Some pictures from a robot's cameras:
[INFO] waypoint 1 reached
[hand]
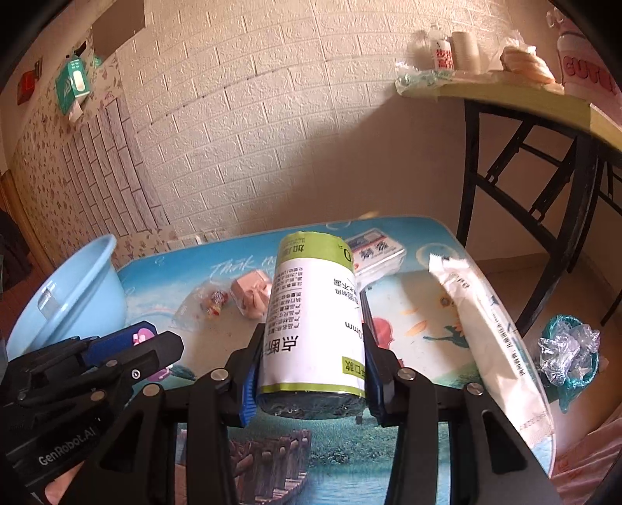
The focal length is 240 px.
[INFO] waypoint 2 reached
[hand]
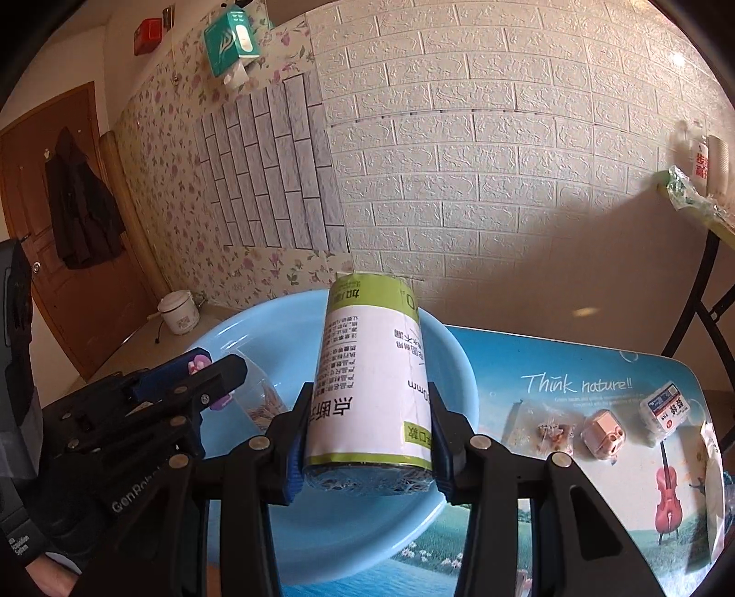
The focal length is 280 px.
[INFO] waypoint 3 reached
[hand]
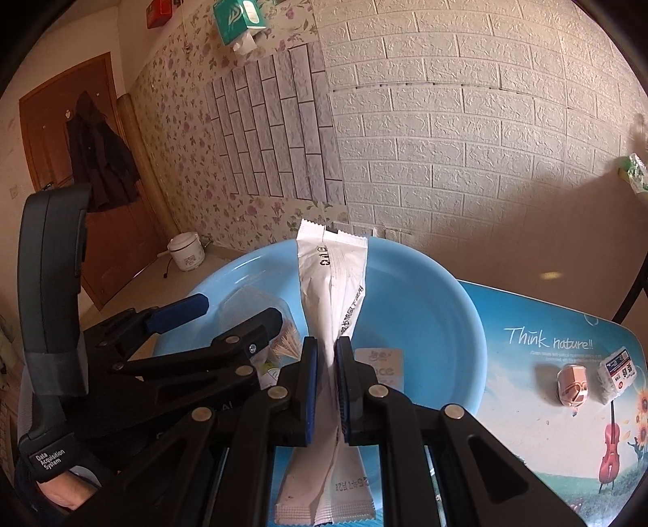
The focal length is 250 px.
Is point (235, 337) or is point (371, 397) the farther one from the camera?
point (235, 337)
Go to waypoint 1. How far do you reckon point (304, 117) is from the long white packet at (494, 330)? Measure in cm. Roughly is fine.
67
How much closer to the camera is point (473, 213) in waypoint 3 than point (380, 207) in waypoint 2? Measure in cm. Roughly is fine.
14
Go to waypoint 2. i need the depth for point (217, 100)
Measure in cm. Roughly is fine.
69
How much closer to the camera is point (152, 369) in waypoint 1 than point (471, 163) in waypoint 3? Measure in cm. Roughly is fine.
44
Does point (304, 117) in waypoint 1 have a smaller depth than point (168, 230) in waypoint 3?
Yes.
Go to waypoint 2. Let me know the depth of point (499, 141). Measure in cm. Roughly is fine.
51
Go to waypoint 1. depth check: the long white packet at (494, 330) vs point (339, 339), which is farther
long white packet at (494, 330)
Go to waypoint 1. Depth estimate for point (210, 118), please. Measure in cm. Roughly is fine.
58
